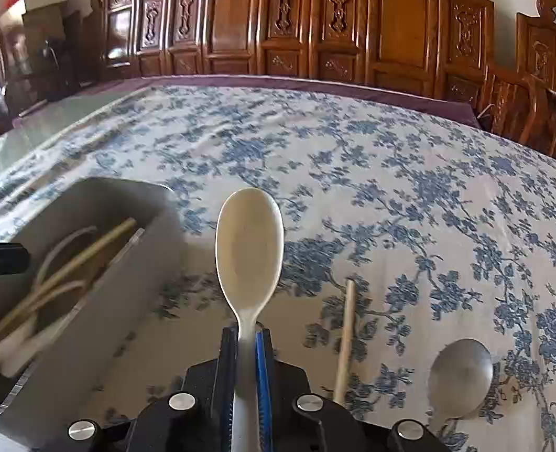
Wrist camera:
For this image, is the metal spoon near (459, 378) less than 3 inches away from the camera?
nope
Estimate the distance from the camera to the cream plastic spoon near (249, 240). I need it in inches.
approx. 5.9 inches
Which is closest to the camera between the spot at pixel (308, 65) and the spot at pixel (446, 69)?
the spot at pixel (446, 69)
Is the spot at pixel (424, 153) further back in the scene than the tray near (120, 320)?
yep
Tell me the distance from the camera to the spot at pixel (307, 360). I need it in inches.
approx. 7.2 inches
Between the cream plastic spoon near (249, 240) and the spot at pixel (318, 121), what's the distance (inches)?
approx. 14.9 inches
Guess how far the spot at pixel (318, 121) is from the lens. I need it in inches.
approx. 18.9 inches
The spot at pixel (86, 47) and the spot at pixel (96, 276): which of them is farther from the lens?
the spot at pixel (86, 47)
